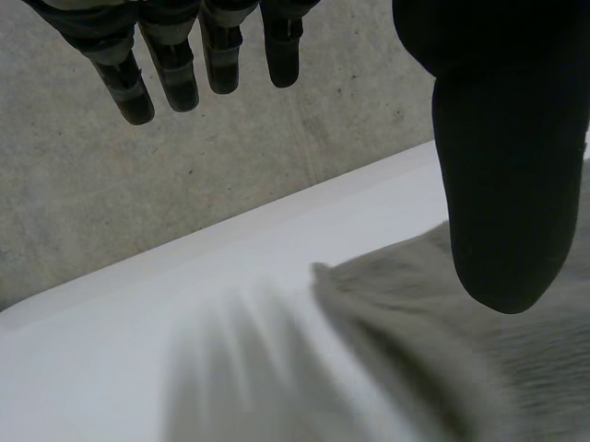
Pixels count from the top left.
the spot at pixel (173, 141) distance from viewpoint: 59.9 cm.
further back: the spot at pixel (25, 310) or the spot at pixel (95, 257): The spot at pixel (95, 257).
greater camera distance (the spot at pixel (85, 83), the spot at pixel (324, 141)): The spot at pixel (324, 141).
range to the spot at pixel (380, 163): 70.6 cm.
the spot at pixel (298, 130) depth from viewpoint: 66.5 cm.
